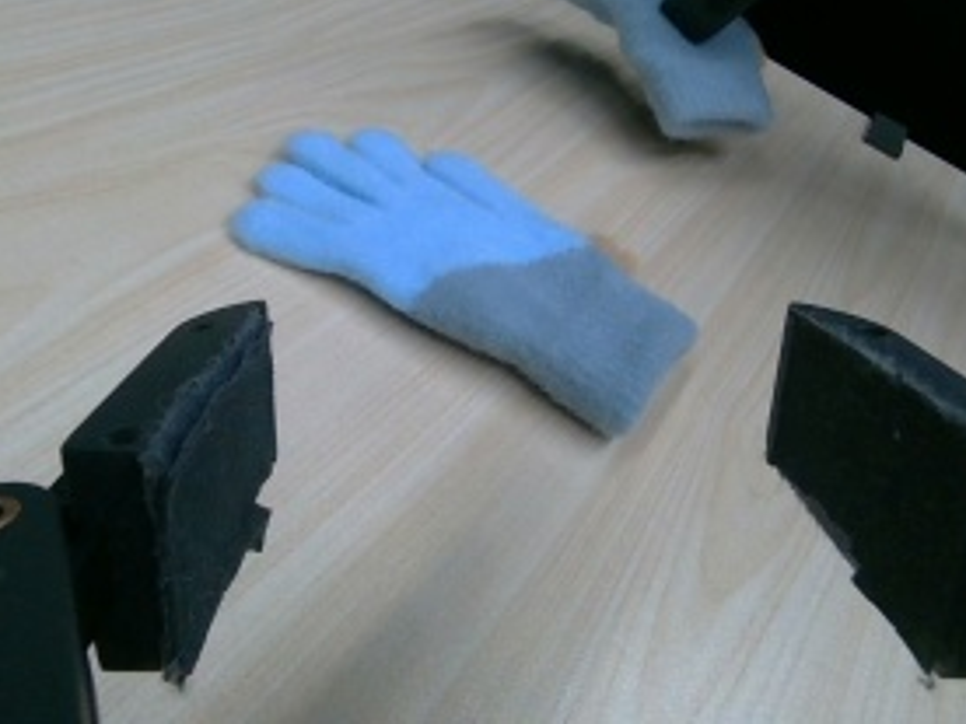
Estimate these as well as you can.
<question>To correct an aim that landed on the grey cuff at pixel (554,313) when the light blue glove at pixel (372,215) was the target, which way in the image should it move, left or right?</question>
<answer>Left</answer>
<question>Which way, right or left in the camera's view, would the grey cuff move if kicked on the side turned toward the light blue glove?</question>
<answer>Right</answer>
